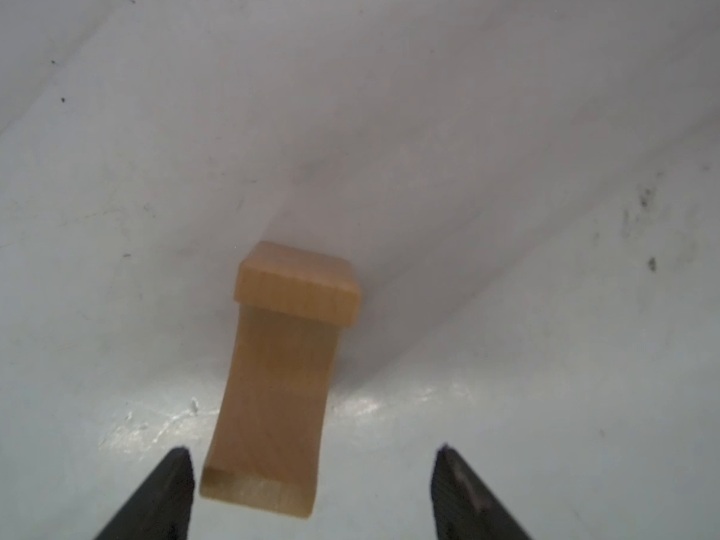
In three-dimensional space, how far apart are the spot at column 489, row 330 and the spot at column 186, row 459? Use a full sentence.
The spot at column 489, row 330 and the spot at column 186, row 459 sit about 0.092 meters from each other.
Tell me the distance from the viewpoint to the spot at column 489, row 330. Use a full sentence.
The spot at column 489, row 330 has a depth from the camera of 0.131 meters.
Tell me the distance from the viewpoint to the spot at column 613, row 296. Use a full sentence.
The spot at column 613, row 296 has a depth from the camera of 0.133 meters.
Could you tell me how far apart the spot at column 291, row 160 and the spot at column 318, row 508 really are? Use a full sentence.
Between the spot at column 291, row 160 and the spot at column 318, row 508, the distance is 0.108 meters.
How far would I have to move to get from the spot at column 613, row 296 to the spot at column 587, row 453 in a straight line? Use a full sentence.
The spot at column 613, row 296 and the spot at column 587, row 453 sit about 0.049 meters from each other.
Is the spot at column 617, row 250 at less than 0.19 meters from the camera? (Y/N)
Y
Is the spot at column 318, row 508 nearer to the camera than the spot at column 186, row 459, or the other way round? Use a full sentence.
Between the spot at column 318, row 508 and the spot at column 186, row 459, the nearer to the camera turns out to be the spot at column 186, row 459.
